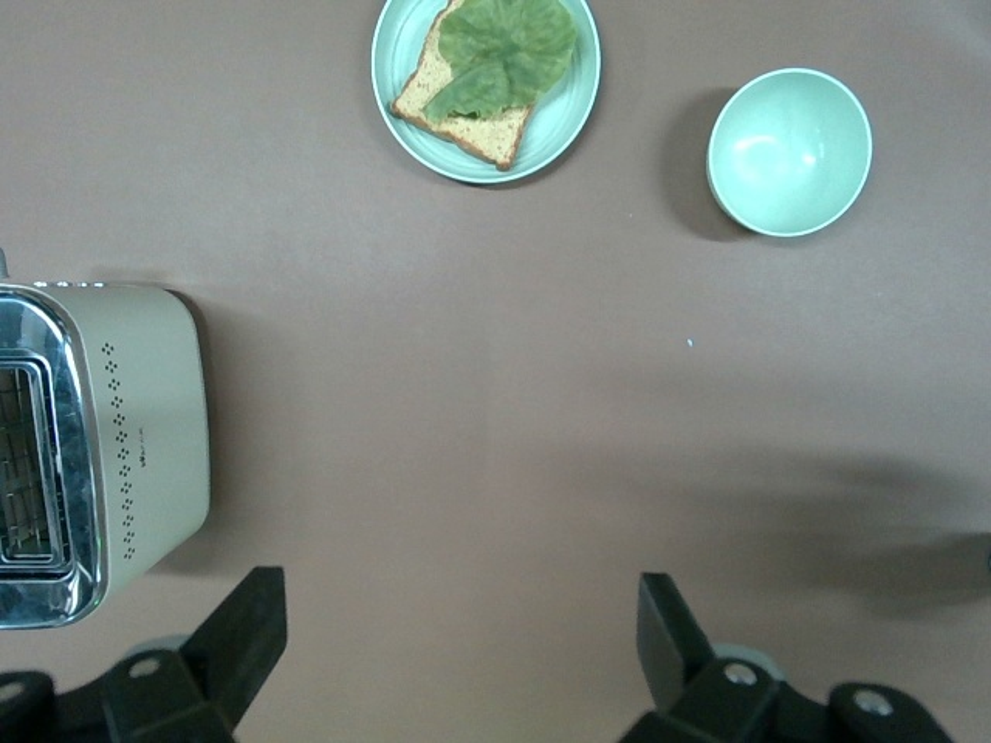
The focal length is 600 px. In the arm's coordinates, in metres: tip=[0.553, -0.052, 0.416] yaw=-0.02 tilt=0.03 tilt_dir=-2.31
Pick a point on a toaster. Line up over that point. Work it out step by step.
Toaster: pixel (102, 445)
Where the gripper would land: (497, 396)
Gap right in the image ≈ -0.280 m
Gap up in the image ≈ -0.008 m
Image right, in the arm's axes = (cos(yaw), sin(yaw)) = (cos(-0.02), sin(-0.02)) = (1.000, -0.020)
Image up, in the arm's axes = (-sin(yaw), cos(yaw)) = (0.020, 1.000)
Move = gap right · image right + gap up · image up = -0.280 · (1.000, -0.020) + (-0.008) · (0.020, 1.000) = (-0.280, -0.002) m
New position = tip + move = (0.553, -0.052) + (-0.280, -0.002) = (0.273, -0.054) m
Distance to move = √((-0.280)² + (-0.002)²) = 0.280 m
Lined up before moving (within 0.02 m)? 0.280 ≥ 0.02, so no
